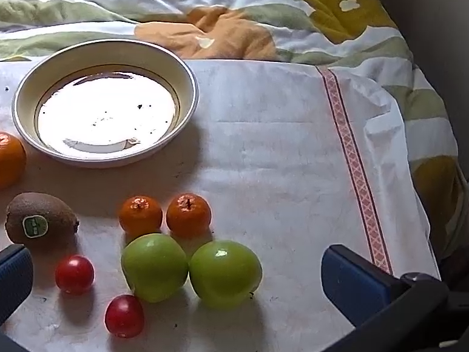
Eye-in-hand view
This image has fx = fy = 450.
If the image were flipped top to bottom before planning, on which side, right or left, would the bowl at (101, 104) appear? Answer in JSON.
Answer:
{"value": "left"}
To drag the bowl at (101, 104) toward the middle of the image, which side of it do you hold, right or left? Answer in JSON.
Answer:
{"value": "right"}
Suppose a fan blew on the green apple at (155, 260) from the side that faces the centre of the picture. Which way would it get pushed, right or left? Answer in JSON.
Answer:
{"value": "left"}
